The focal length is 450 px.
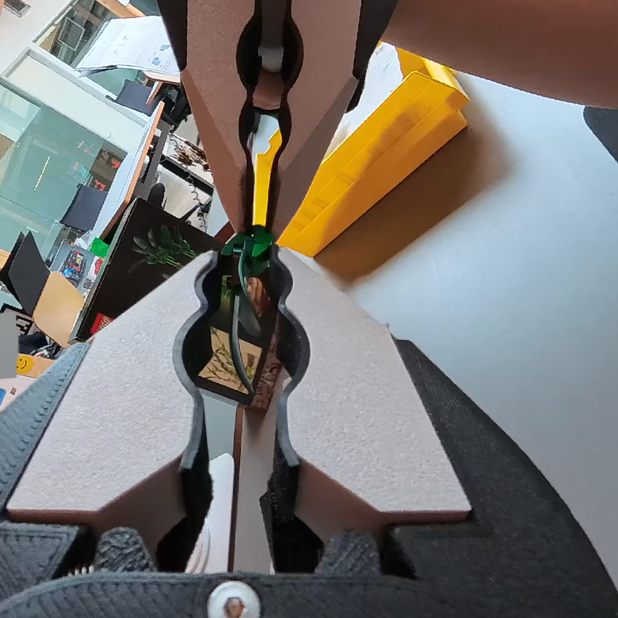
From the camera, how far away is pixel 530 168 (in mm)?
450

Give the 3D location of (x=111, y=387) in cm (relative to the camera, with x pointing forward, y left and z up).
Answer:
(8.1, 3.7, -1.4)

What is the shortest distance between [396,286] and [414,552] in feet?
1.528

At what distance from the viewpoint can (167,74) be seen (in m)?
1.236

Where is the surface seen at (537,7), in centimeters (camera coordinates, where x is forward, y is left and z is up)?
(25.2, -11.6, 15.9)

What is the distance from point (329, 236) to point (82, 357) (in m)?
0.578

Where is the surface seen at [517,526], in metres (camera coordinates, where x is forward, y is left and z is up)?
(0.068, -0.027, -0.029)

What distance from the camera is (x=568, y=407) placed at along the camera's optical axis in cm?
34.0

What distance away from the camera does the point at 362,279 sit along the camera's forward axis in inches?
22.57

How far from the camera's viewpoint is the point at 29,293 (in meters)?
1.745

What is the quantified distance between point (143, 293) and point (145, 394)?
477 millimetres

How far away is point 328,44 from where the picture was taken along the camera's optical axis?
0.158 m

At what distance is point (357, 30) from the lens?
0.160m

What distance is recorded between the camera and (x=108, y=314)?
0.495 meters

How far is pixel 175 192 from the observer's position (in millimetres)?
4616

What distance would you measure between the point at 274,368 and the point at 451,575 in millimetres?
567
